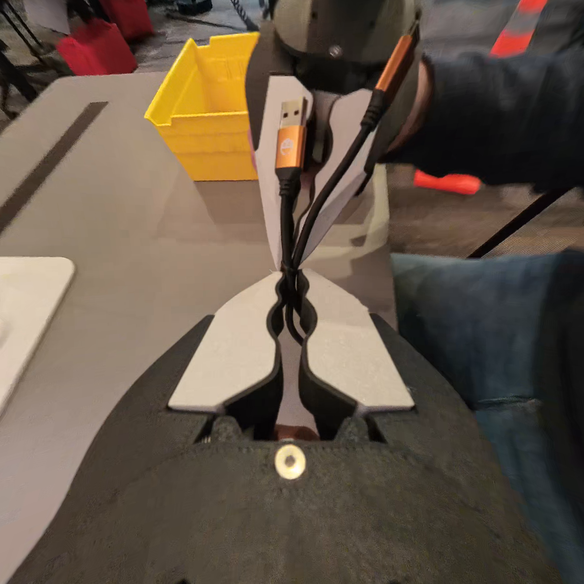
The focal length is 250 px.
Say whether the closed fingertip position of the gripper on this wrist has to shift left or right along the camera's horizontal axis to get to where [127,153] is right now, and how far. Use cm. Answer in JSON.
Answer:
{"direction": "left", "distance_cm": 29.6}

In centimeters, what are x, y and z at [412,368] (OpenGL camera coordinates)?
(3.6, -2.3, -7.3)

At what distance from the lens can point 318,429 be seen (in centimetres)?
22.6

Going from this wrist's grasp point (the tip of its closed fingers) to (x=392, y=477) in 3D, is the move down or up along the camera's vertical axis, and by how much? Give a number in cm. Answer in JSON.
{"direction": "down", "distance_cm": 4.6}

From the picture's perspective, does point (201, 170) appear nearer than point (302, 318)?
No

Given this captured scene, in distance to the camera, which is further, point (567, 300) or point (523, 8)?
point (523, 8)

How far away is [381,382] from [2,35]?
5098 millimetres

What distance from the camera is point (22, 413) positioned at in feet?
0.83

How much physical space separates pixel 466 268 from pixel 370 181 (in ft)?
0.62

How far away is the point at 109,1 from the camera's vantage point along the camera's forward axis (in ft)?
7.15

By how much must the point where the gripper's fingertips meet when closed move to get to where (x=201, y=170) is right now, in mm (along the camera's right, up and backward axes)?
(-137, 173, -225)

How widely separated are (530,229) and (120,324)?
1.56 m

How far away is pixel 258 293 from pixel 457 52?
2774 mm

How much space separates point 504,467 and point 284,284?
11.63 inches

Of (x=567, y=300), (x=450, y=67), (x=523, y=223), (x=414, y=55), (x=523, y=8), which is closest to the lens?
(x=414, y=55)

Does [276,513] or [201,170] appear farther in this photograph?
[201,170]

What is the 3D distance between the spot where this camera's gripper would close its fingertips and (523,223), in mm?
787

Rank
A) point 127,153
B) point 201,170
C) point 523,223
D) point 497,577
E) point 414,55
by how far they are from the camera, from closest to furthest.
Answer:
1. point 497,577
2. point 414,55
3. point 201,170
4. point 127,153
5. point 523,223

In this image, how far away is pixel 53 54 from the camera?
2.42 m

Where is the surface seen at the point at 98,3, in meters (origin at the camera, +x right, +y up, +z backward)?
(-1.697, 2.523, -2.145)

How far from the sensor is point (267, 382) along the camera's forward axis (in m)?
0.07

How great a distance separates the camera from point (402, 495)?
44mm

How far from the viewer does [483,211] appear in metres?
1.18

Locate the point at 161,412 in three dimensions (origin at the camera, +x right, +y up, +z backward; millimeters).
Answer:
(-33, -30, -62)

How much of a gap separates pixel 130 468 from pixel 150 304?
28.5 centimetres

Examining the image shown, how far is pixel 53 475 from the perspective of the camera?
0.23 meters

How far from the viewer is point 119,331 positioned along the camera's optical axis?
286 mm
